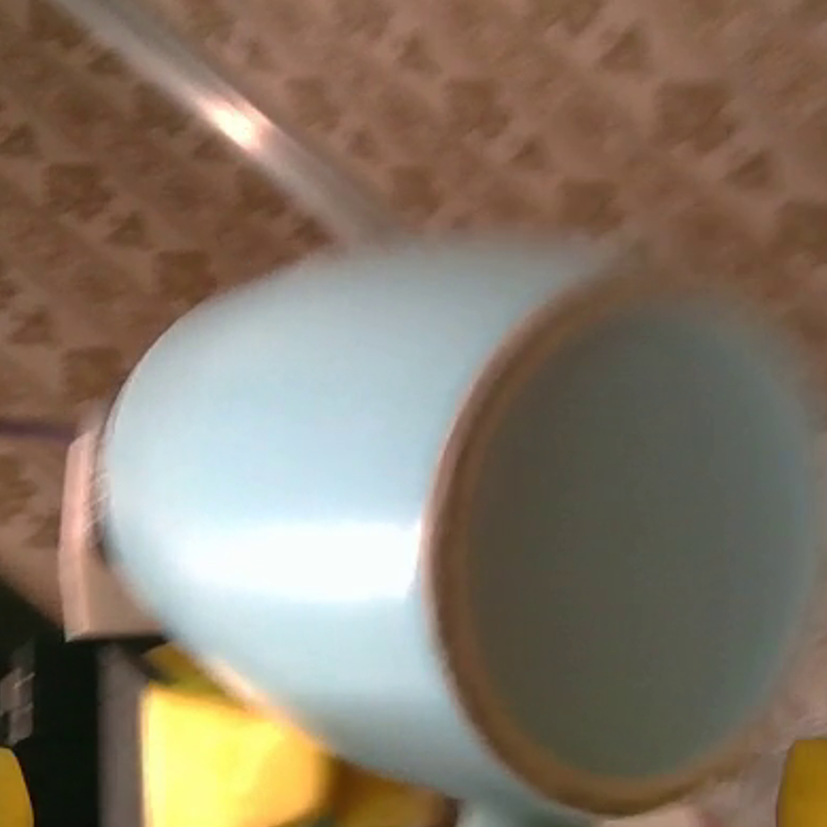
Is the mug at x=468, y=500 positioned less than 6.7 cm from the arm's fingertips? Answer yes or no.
yes

